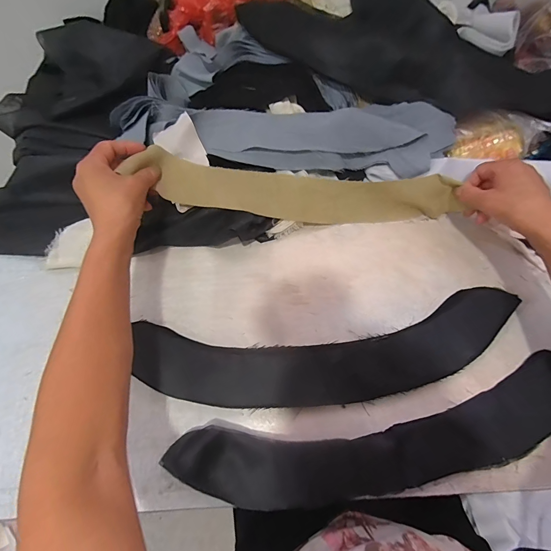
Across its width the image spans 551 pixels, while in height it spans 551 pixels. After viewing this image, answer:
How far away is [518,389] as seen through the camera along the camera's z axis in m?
0.358

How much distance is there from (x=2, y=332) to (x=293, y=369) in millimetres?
364

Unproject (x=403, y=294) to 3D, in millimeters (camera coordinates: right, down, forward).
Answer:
(162, 25, 412)

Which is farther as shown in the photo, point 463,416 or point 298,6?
point 298,6

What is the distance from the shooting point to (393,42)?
0.416 metres

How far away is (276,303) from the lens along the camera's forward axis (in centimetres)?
40.7

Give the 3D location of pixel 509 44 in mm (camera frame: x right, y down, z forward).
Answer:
(312, -308, 435)

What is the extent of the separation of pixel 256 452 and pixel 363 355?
0.154 metres

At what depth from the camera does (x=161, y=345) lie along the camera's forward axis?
36.7 cm

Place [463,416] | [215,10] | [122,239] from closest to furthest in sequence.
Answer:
[122,239]
[463,416]
[215,10]

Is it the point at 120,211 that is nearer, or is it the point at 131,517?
the point at 131,517

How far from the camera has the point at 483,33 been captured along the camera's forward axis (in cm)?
44.7

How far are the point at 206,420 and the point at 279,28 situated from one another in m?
0.483

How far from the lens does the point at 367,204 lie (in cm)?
43.2

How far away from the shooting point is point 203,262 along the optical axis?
16.72 inches

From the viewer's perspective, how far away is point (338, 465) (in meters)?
0.327

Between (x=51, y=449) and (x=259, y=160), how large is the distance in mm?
366

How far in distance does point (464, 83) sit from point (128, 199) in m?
0.440

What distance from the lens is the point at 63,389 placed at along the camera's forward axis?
0.237m

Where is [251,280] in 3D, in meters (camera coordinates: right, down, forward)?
(-0.030, 0.007, 0.416)

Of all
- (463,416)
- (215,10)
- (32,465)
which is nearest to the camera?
(32,465)

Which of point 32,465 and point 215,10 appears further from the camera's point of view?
point 215,10

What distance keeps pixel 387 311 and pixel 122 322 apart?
297 millimetres
